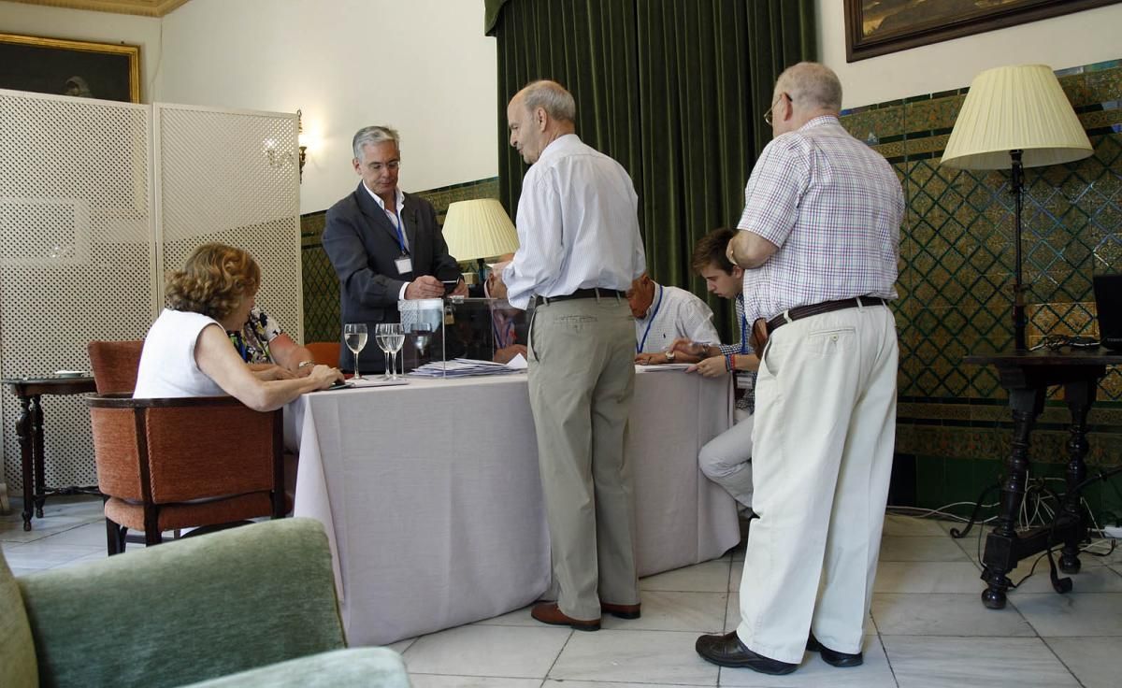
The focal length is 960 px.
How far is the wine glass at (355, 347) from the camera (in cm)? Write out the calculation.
Endpoints: (356, 323), (356, 379)
Physical size ≈ 18.1 cm
Size in the image = 379 − 323 = 56 px
Depth = focal length × physical size / size in the image = 960 × 18.1 / 56 = 310.3 cm
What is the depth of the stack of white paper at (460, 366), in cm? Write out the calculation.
Endpoints: (415, 368), (524, 368)
Physical size ≈ 36.9 cm
Size in the image = 524 − 415 = 109 px
Depth = focal length × physical size / size in the image = 960 × 36.9 / 109 = 325.0 cm
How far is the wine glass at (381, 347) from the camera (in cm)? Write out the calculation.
Endpoints: (384, 323), (383, 372)
Physical size ≈ 16.2 cm
Size in the image = √((384 − 383)² + (372 − 323)²) = 49 px
Depth = focal length × physical size / size in the image = 960 × 16.2 / 49 = 317.4 cm
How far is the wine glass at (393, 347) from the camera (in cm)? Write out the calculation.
Endpoints: (396, 323), (390, 379)
Physical size ≈ 18.2 cm
Size in the image = √((396 − 390)² + (379 − 323)²) = 56 px
Depth = focal length × physical size / size in the image = 960 × 18.2 / 56 = 312.0 cm
